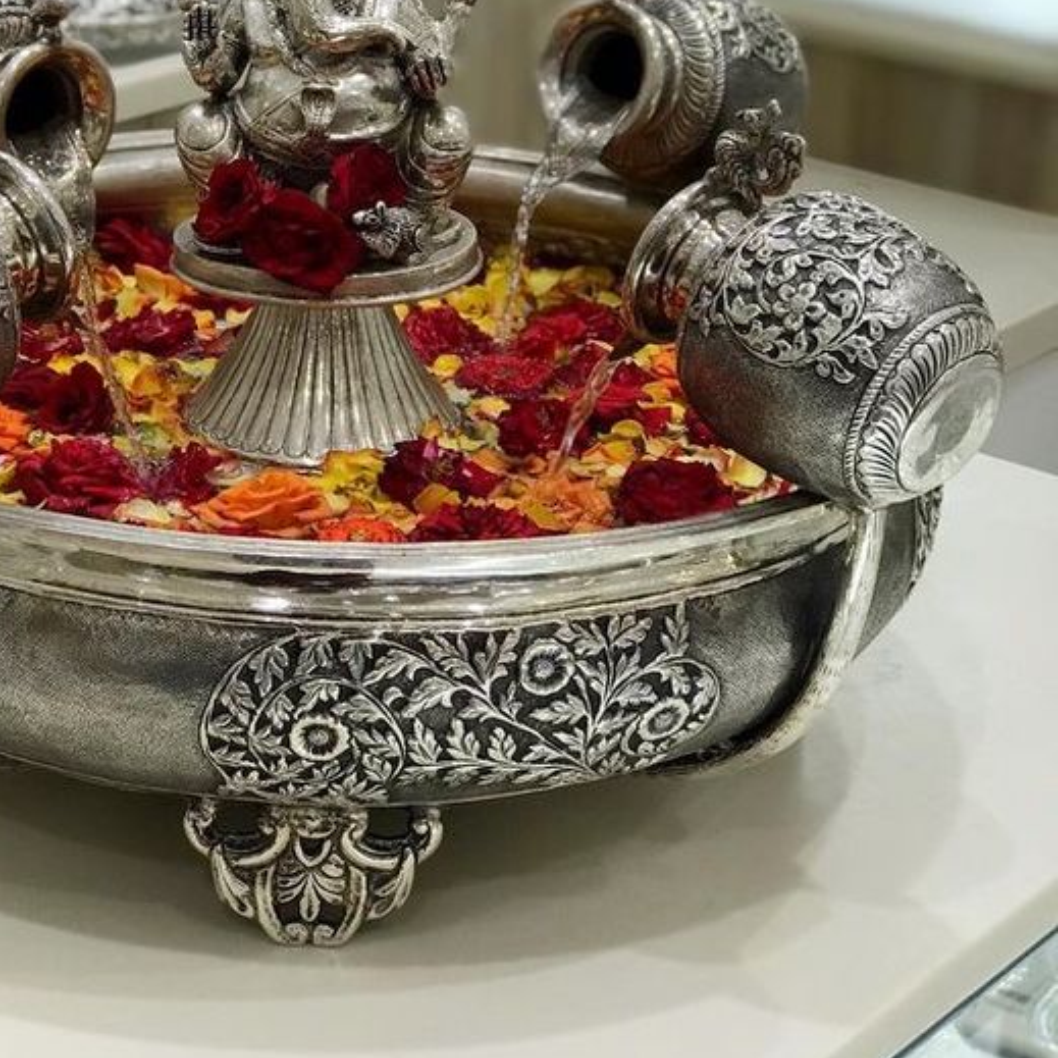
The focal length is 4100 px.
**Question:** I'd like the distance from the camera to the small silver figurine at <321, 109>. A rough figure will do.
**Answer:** 1.7 m.

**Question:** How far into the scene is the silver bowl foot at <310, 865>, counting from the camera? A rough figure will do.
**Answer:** 1.5 m.

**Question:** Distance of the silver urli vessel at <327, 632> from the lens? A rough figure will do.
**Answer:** 1.5 m.

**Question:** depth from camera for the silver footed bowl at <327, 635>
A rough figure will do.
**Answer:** 1.5 m.

